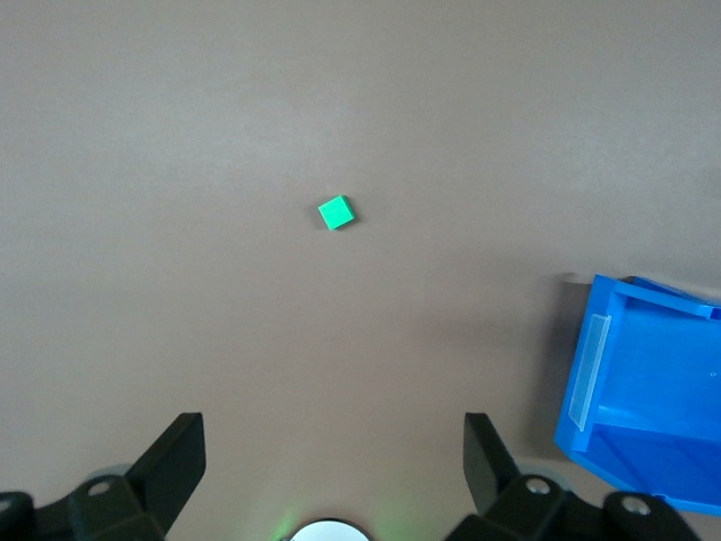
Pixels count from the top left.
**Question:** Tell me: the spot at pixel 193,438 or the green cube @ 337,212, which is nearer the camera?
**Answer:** The spot at pixel 193,438

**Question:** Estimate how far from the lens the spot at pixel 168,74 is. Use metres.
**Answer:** ~0.60 metres

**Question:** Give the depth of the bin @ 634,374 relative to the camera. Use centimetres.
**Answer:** ~62 centimetres

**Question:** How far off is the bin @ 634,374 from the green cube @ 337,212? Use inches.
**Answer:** ~19 inches

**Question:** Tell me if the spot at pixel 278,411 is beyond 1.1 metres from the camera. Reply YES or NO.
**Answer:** NO

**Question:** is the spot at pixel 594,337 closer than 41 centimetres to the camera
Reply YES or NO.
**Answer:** NO

